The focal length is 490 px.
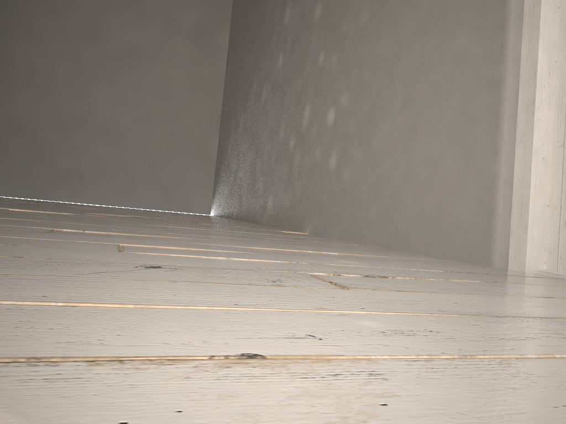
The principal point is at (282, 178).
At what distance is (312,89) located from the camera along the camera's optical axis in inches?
115

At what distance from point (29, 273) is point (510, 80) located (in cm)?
134

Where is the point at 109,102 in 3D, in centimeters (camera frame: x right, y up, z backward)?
(-187, 82, -527)

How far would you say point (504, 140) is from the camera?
141cm

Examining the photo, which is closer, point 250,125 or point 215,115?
point 250,125

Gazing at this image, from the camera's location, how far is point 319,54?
2872mm

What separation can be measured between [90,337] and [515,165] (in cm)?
134

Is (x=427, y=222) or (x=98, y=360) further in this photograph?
(x=427, y=222)

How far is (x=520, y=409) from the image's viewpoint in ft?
0.92

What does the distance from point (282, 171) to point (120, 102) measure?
2.79m

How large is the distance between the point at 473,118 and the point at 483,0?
38 cm

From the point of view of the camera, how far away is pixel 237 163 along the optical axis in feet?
15.0

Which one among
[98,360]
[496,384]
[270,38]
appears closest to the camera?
[98,360]

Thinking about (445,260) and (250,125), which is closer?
(445,260)

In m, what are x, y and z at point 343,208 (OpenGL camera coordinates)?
(0.29, -0.15, -2.34)

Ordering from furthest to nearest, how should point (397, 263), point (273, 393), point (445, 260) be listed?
point (445, 260)
point (397, 263)
point (273, 393)

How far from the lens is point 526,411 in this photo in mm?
278

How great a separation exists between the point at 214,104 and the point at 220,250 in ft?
15.3

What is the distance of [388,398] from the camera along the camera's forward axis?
277 mm

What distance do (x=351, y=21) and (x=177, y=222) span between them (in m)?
1.37

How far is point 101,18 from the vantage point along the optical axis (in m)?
5.27

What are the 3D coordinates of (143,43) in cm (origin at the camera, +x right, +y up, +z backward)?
(-154, 150, -540)

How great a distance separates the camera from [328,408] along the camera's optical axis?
25cm
